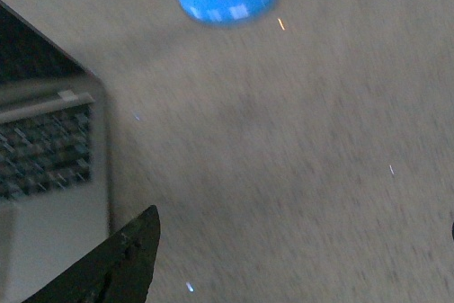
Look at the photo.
Does the laptop appear somewhere other than left of the photo's centre?
=> No.
Suppose the laptop is slid to the left in the camera's view while the gripper stays still. Relative to the gripper, is the laptop moving away from it or toward it?
=> Away from it.
